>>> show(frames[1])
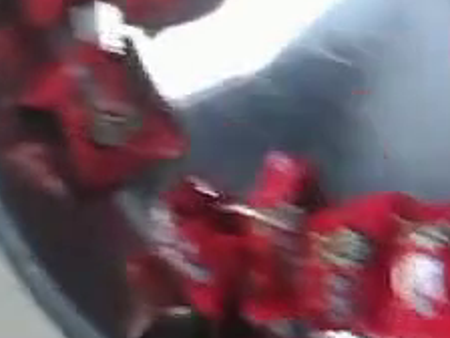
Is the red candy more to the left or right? Left
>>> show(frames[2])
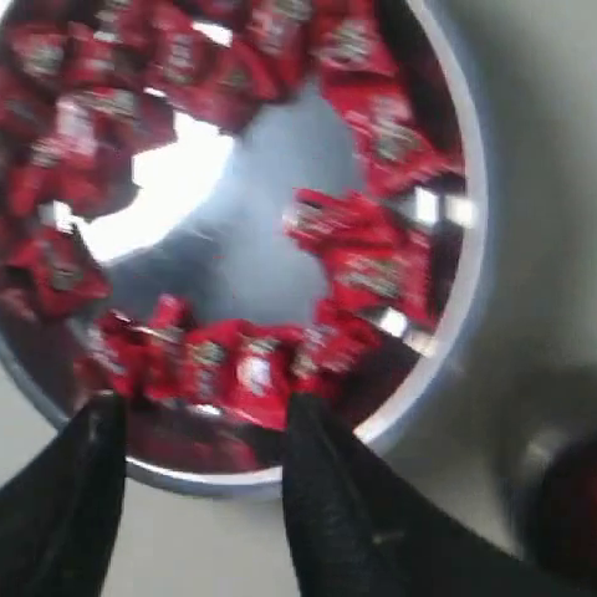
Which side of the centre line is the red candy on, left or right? Left
